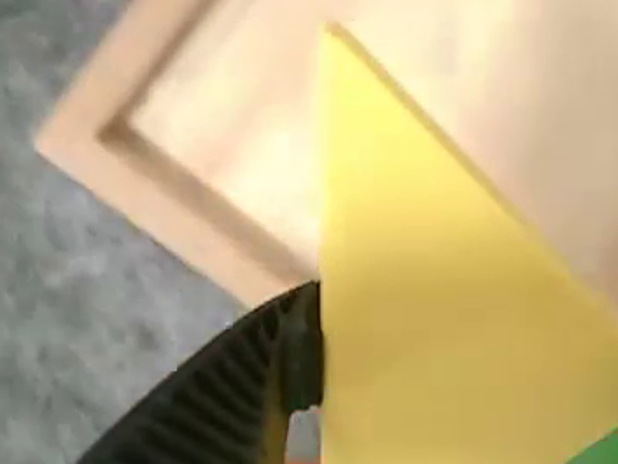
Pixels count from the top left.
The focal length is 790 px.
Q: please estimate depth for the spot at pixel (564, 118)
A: ~16.0cm
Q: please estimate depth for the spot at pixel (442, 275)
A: ~10.5cm
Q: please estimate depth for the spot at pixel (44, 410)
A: ~19.9cm
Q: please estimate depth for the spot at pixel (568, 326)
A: ~10.5cm
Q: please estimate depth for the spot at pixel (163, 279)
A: ~18.4cm
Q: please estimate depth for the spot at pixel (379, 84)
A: ~9.4cm
